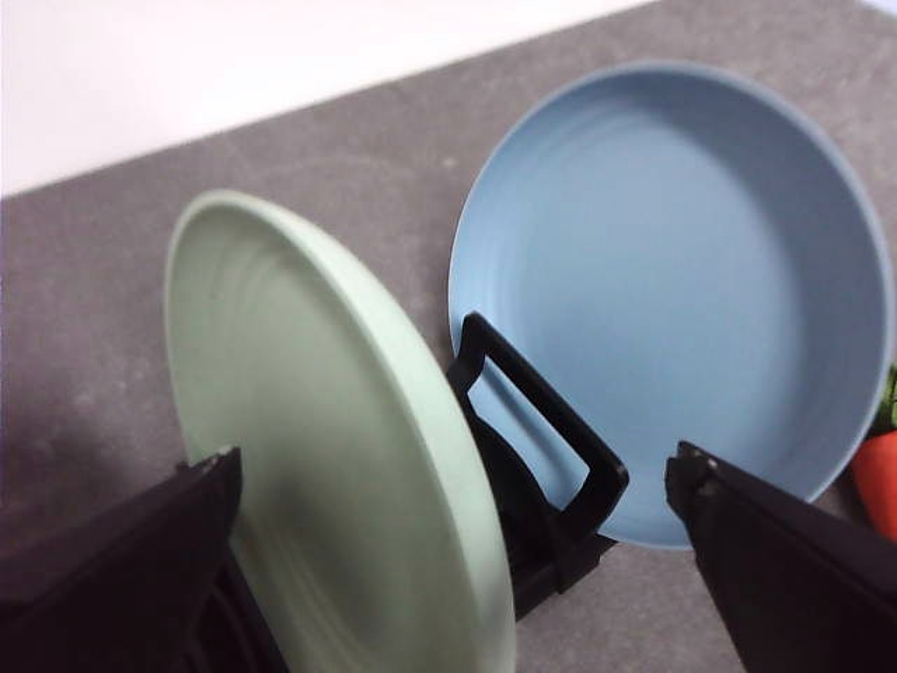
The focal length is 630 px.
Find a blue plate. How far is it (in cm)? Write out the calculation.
Pixel: (670, 241)
Opposite edges: (536, 108), (830, 481)
Size in pixels = √((830 − 536)² + (481 − 108)²) = 475 px
Actual size ≈ 19.7 cm
Depth = focal length × actual size ÷ size in pixels = 630 × 19.7 ÷ 475 = 26.1 cm
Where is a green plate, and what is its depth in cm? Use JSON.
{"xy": [369, 547], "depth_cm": 19.9}
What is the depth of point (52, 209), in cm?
46.4
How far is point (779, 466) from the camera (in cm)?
23.9
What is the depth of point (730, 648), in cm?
6.9
